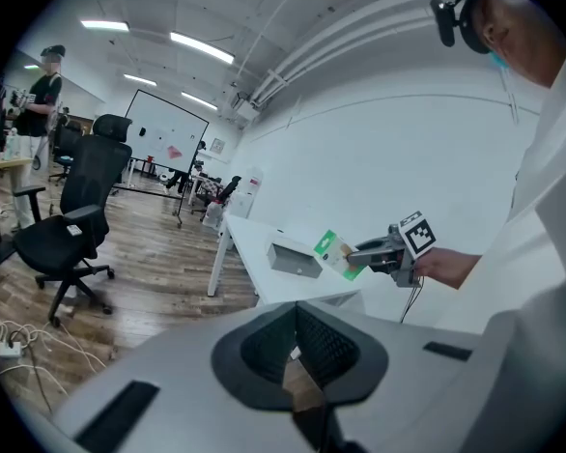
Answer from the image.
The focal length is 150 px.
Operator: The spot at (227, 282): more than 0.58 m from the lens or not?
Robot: yes
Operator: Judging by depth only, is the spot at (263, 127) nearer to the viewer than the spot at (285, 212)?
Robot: no
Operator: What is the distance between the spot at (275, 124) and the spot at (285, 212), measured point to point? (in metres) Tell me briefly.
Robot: The spot at (285, 212) lies at a distance from the spot at (275, 124) of about 2.12 m.
